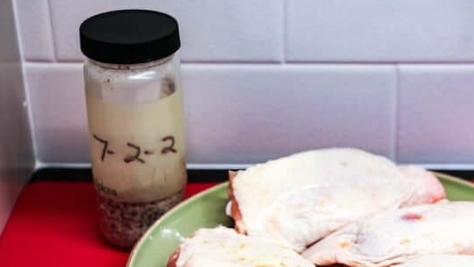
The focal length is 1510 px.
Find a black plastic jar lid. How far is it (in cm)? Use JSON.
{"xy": [129, 36], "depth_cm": 93.2}
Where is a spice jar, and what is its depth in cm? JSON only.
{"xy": [133, 118], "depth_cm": 95.8}
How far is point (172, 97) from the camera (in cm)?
96.9
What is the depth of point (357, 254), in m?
0.925
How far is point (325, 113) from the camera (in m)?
1.074
